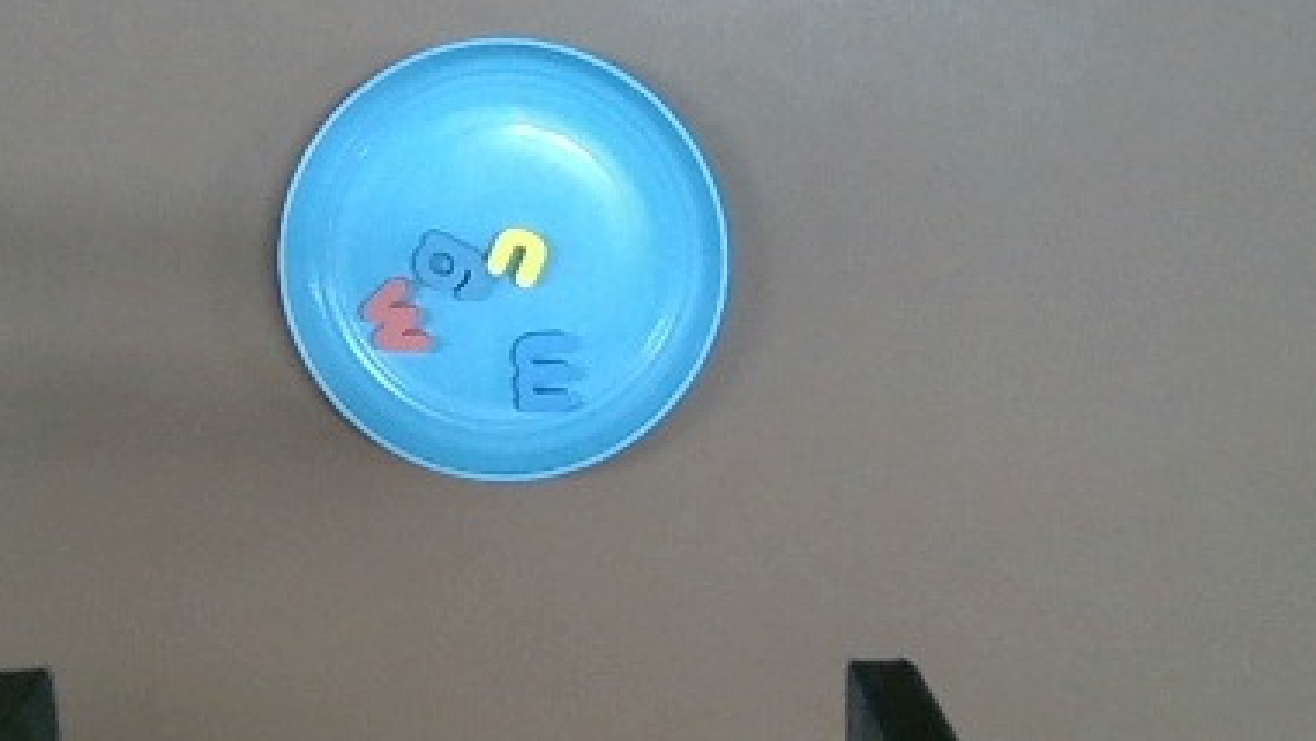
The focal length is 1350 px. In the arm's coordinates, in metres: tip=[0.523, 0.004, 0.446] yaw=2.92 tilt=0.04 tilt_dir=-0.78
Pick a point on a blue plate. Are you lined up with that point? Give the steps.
Blue plate: pixel (507, 261)
Going straight down, the gripper lands at: (541, 233)
Offset right in the image ≈ -0.016 m
Offset up in the image ≈ -0.012 m
Image right, in the arm's axes = (cos(yaw), sin(yaw)) = (cos(2.92), sin(2.92)) = (-0.976, 0.220)
Image up, in the arm's axes = (-sin(yaw), cos(yaw)) = (-0.220, -0.976)
Move = offset right × image right + offset up × image up = -0.016 × (-0.976, 0.220) + (-0.012) × (-0.220, -0.976) = (0.018, 0.008) m
Goal = tip + move = (0.523, 0.004) + (0.018, 0.008) = (0.541, 0.012) m
Length of the move = √(0.018² + 0.008²) = 0.01970 m
Lined up (within 0.02 m)? 0.01970 < 0.02, so yes
